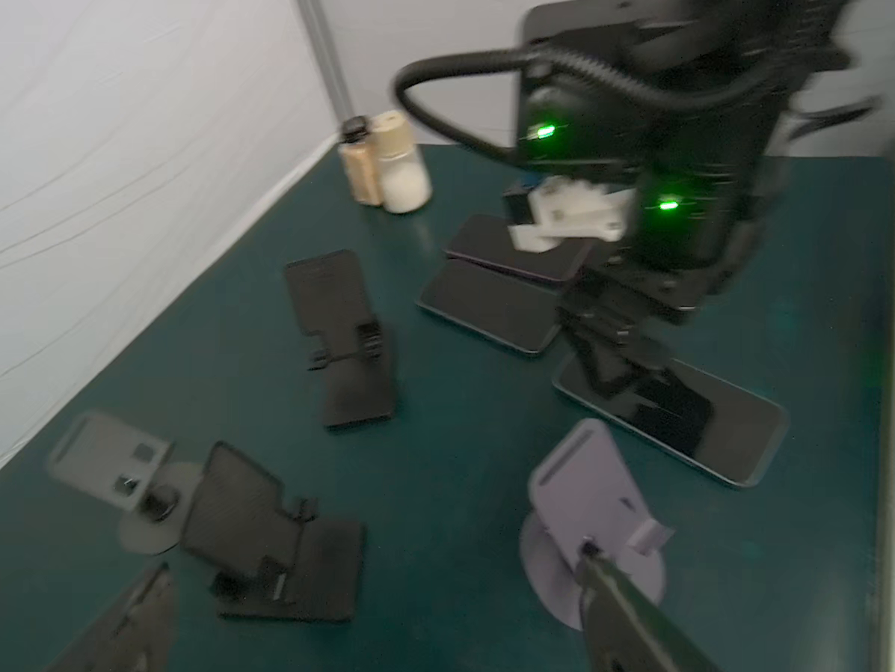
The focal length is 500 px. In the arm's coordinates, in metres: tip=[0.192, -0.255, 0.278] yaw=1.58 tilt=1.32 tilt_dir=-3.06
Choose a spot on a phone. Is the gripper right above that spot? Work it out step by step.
Phone: at (475, 296)
Spot straight below the gripper: below the picture
Error right in the picture ≈ 0.038 m
Error up in the picture ≈ 0.359 m
Picture right, in the arm's axes = (cos(yaw), sin(yaw)) = (cos(1.58), sin(1.58)) = (-0.009, 1.000)
Picture up, in the arm's axes = (-sin(yaw), cos(yaw)) = (-1.000, -0.009)
Move = error right * picture right + error up * picture up = 0.038 * (-0.009, 1.000) + 0.359 * (-1.000, -0.009) = (-0.359, 0.035) m
New position = tip + move = (0.192, -0.255) + (-0.359, 0.035) = (-0.167, -0.220) m
Distance to move = sqrt((-0.359)^2 + 0.035^2) = 0.361 m
Lined up (within 0.02 m)? 0.361 >= 0.02, so no
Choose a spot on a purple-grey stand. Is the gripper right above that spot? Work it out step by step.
Purple-grey stand: at (585, 496)
Spot straight below the gripper: below the picture
Error right in the picture ≈ 0.069 m
Error up in the picture ≈ 0.102 m
Picture right, in the arm's axes = (cos(yaw), sin(yaw)) = (cos(1.58), sin(1.58)) = (-0.009, 1.000)
Picture up, in the arm's axes = (-sin(yaw), cos(yaw)) = (-1.000, -0.009)
Move = error right * picture right + error up * picture up = 0.069 * (-0.009, 1.000) + 0.102 * (-1.000, -0.009) = (-0.103, 0.068) m
New position = tip + move = (0.192, -0.255) + (-0.103, 0.068) = (0.089, -0.187) m
Distance to move = sqrt((-0.103)^2 + 0.068^2) = 0.123 m
Lined up (within 0.02 m)? 0.123 >= 0.02, so no
